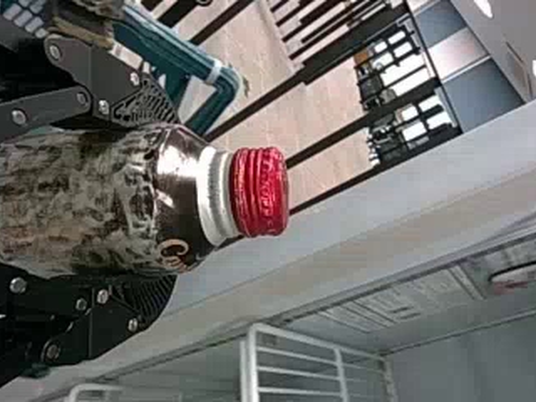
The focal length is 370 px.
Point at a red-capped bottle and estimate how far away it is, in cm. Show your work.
Location: (116, 201)
Opposite edges: (139, 130), (143, 274)
Size in pixels = sqrt((143 - 139)^2 + (274 - 130)^2) = 144 px
Actual size ≈ 5.7 cm
Distance from the camera = focal length * actual size / size in pixels = 370 * 5.7 / 144 = 14.6 cm
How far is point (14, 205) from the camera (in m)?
0.142
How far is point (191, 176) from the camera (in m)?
0.146
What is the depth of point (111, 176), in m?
0.138
